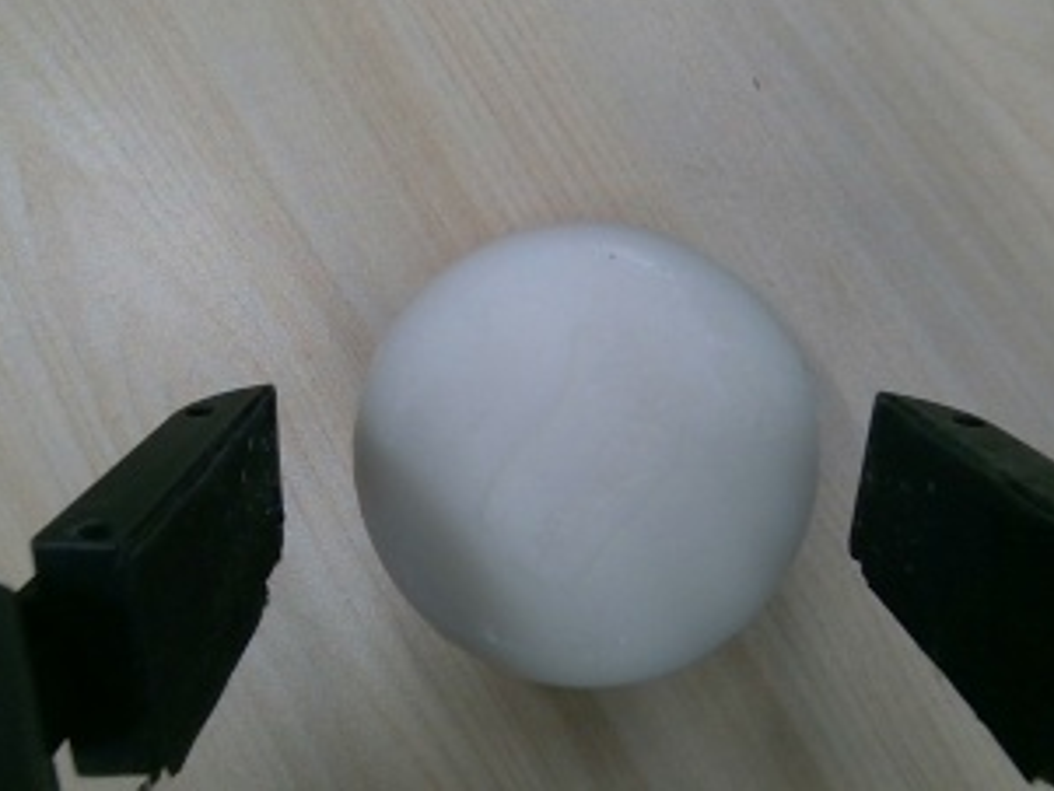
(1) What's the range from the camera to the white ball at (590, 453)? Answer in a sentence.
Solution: The distance between the lens and the white ball at (590, 453) is 9.9 centimetres.
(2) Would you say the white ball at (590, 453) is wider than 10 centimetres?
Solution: No
